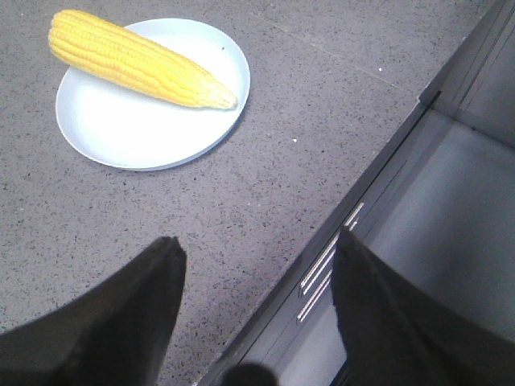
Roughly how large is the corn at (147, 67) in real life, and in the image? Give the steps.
Physical span ~ 18.2 cm
Endpoints: (50, 27), (236, 104)
Span in the image = sqrt((236 - 50)**2 + (104 - 27)**2) = 201 px
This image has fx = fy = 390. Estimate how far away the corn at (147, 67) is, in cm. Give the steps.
Distance from the camera = focal length * physical span / span in the image = 390 * 18.2 / 201 = 35.3 cm
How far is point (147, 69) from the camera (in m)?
0.35
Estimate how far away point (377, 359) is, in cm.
8.9
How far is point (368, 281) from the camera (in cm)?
9.5
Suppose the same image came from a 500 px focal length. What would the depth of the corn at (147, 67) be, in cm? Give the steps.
Distance from the camera = focal length * physical span / span in the image = 500 * 18.2 / 201 = 45.3 cm
